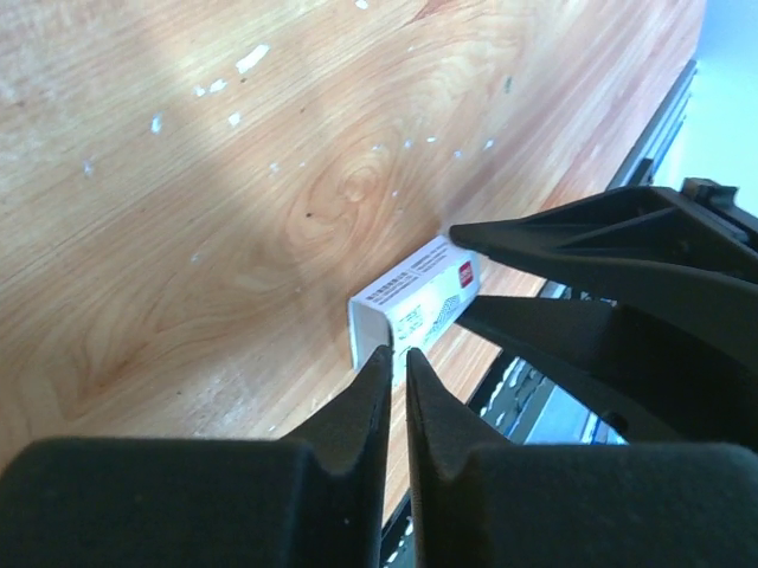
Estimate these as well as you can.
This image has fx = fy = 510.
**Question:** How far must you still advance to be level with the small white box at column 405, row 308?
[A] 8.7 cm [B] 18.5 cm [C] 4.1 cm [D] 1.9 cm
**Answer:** D

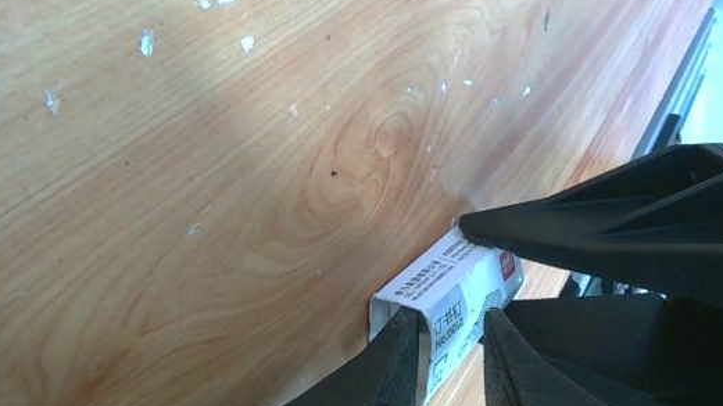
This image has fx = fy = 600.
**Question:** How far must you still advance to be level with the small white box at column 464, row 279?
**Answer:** 1.3 cm

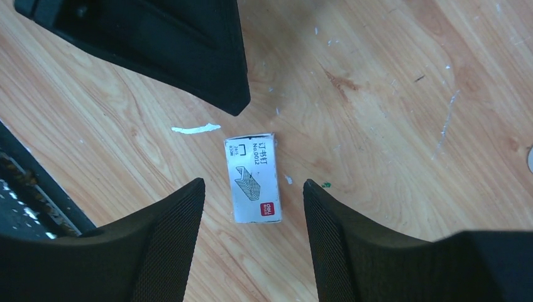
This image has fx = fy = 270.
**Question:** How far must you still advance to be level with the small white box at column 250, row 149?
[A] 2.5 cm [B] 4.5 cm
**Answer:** A

